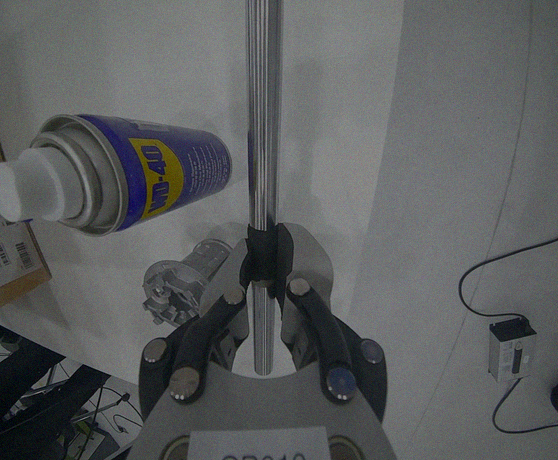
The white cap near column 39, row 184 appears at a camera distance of 5.4 centimeters.
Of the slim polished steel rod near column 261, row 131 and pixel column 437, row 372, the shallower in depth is the slim polished steel rod near column 261, row 131.
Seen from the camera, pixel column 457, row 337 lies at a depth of 74.3 centimeters.
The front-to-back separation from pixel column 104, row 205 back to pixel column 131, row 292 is 16.2 centimeters.
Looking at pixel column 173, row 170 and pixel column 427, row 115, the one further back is pixel column 427, row 115.
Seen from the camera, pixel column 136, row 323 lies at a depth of 25.1 centimeters.
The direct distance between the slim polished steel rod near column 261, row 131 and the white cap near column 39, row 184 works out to 7.6 centimeters.
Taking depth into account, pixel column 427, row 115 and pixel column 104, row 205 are 77.7 centimeters apart.
